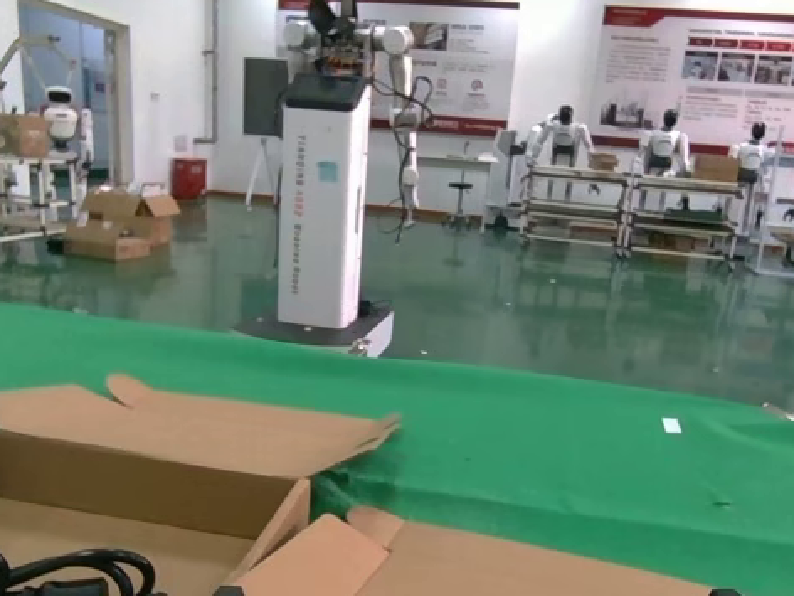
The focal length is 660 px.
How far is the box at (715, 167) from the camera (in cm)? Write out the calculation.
Physical size ≈ 38.6 cm
Edge pixels: (696, 166), (738, 169)
Apparent size = √((738 - 696)² + (169 - 166)²) = 42 px
Distance = focal length · physical size / apparent size = 660 · 38.6 / 42 = 606.6 cm
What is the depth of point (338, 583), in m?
0.380
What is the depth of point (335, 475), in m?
0.527
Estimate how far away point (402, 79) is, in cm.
272.4
